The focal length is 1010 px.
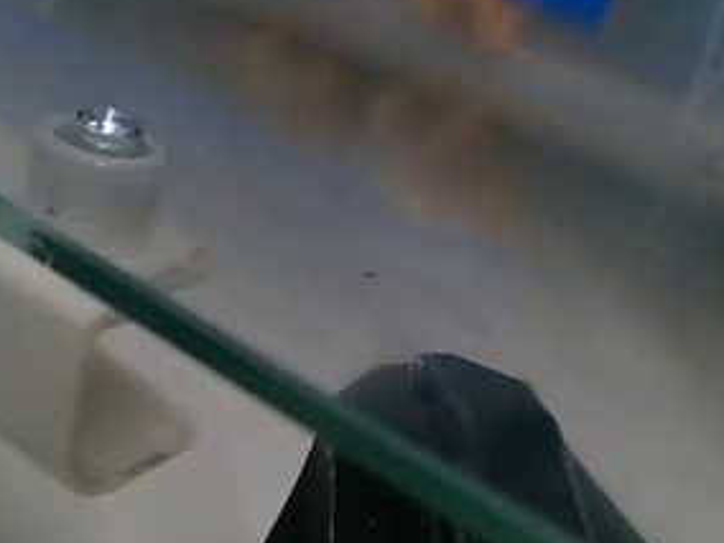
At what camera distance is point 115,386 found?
0.252 ft

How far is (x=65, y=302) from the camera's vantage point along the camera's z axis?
74 millimetres

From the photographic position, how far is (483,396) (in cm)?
7.7

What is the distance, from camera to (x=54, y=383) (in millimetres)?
76

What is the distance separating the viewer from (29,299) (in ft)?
0.244
